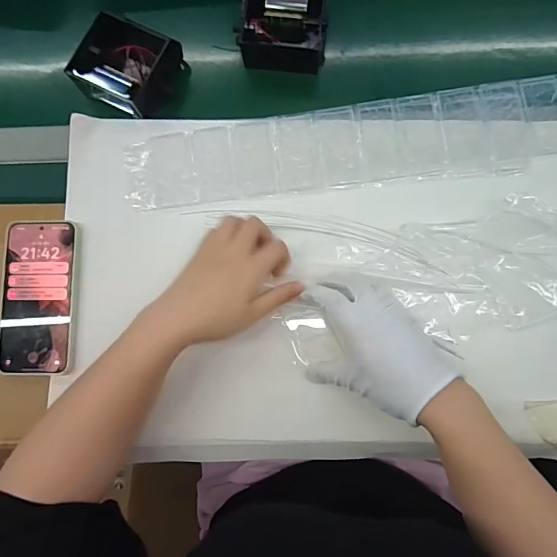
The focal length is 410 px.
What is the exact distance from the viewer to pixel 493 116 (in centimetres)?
43.7

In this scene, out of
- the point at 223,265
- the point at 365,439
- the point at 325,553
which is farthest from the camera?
the point at 365,439

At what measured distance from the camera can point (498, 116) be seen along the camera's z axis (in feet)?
1.431

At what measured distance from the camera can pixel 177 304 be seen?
347 millimetres

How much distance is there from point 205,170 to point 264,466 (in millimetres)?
362

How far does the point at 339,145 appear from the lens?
1.451ft

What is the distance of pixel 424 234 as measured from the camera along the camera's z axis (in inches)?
16.31

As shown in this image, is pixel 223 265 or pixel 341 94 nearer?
pixel 223 265

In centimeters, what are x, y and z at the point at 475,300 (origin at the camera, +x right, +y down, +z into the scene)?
(20.1, 2.2, 41.0)

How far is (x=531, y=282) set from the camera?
0.393 metres

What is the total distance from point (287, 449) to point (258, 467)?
0.292 feet

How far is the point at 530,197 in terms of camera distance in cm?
42.0

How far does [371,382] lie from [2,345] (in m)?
0.369

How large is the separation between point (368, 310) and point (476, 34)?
638 mm

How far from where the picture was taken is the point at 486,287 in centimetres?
40.4

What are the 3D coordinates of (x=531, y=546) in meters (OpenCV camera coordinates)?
(0.183, 0.193, 0.283)

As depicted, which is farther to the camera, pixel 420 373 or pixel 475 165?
pixel 475 165

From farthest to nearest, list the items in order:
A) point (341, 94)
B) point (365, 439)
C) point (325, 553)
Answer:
point (341, 94) > point (365, 439) > point (325, 553)

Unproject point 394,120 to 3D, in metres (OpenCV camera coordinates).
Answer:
(0.127, -0.172, 0.445)

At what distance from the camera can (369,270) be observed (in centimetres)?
40.4

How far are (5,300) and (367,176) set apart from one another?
1.311 feet

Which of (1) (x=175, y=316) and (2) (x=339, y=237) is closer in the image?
(1) (x=175, y=316)

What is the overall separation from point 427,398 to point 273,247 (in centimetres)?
19.3
